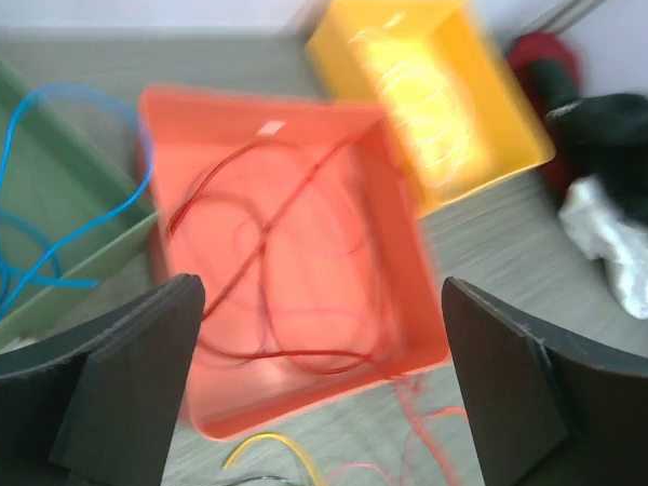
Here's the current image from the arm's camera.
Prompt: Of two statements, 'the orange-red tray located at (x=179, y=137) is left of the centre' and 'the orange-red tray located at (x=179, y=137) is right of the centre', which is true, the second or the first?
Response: the first

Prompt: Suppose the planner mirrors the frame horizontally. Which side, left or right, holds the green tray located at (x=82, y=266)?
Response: right

